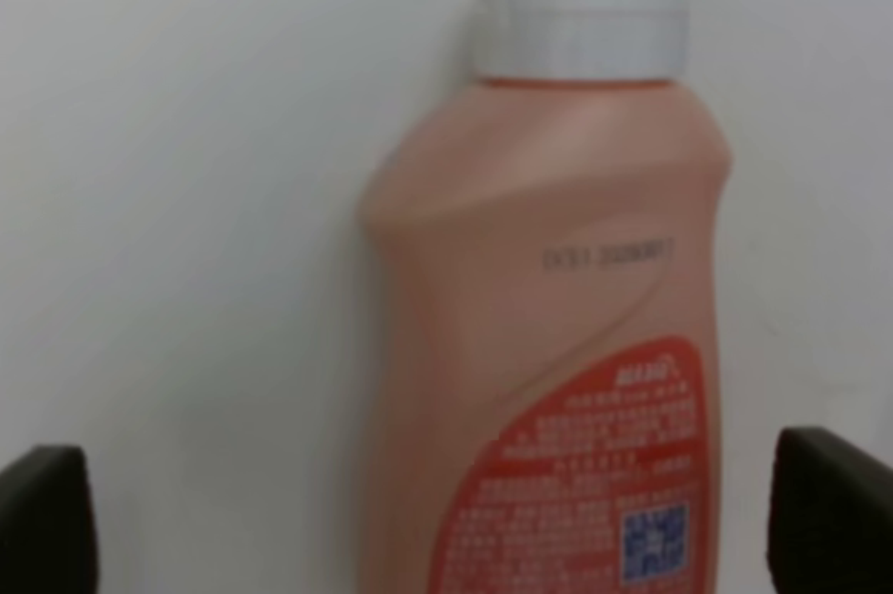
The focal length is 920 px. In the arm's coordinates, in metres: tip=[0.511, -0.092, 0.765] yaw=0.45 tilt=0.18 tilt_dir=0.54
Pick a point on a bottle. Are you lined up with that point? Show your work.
Bottle: pixel (545, 457)
Where the gripper would land: (423, 457)
Error right in the picture ≈ 0.015 m
Error up in the picture ≈ 0.002 m
Picture right, in the arm's axes = (cos(yaw), sin(yaw)) = (cos(0.45), sin(0.45)) = (0.900, 0.435)
Picture up, in the arm's axes = (-sin(yaw), cos(yaw)) = (-0.435, 0.900)
Move = error right × picture right + error up × picture up = 0.015 × (0.900, 0.435) + 0.002 × (-0.435, 0.900) = (0.013, 0.008) m
Target = tip + move = (0.511, -0.092) + (0.013, 0.008) = (0.524, -0.084) m
Distance to move = √(0.013² + 0.008²) = 0.015 m
Lined up (within 0.02 m)? 0.015 < 0.02, so yes
